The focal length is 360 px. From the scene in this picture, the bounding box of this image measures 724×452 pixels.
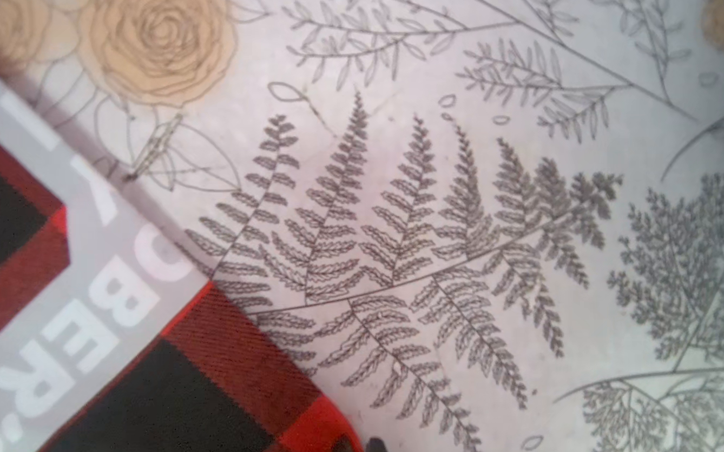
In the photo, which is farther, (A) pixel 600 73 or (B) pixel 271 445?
(A) pixel 600 73

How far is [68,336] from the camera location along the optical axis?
0.09 m

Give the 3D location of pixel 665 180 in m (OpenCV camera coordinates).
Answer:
(0.095, -0.013, 0.116)

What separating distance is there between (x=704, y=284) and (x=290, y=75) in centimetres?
13.9

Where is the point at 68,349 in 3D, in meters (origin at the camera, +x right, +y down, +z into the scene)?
(-0.072, 0.029, 0.087)

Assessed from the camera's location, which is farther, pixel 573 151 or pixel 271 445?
pixel 573 151

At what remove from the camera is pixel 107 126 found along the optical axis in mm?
97

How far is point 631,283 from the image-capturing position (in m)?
0.11

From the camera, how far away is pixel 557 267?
10.8 cm

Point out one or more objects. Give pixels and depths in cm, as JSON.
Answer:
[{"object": "grey label", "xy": [66, 323], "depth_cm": 8.7}]

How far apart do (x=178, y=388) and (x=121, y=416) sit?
1.5cm

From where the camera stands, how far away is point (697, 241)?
11.5 cm

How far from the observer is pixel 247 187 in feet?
0.33

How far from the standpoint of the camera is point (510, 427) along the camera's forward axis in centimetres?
10.1

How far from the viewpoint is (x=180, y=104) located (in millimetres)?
100

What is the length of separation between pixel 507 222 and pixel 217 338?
0.09 metres

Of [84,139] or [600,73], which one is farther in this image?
[600,73]

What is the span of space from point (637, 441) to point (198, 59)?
16.3 cm
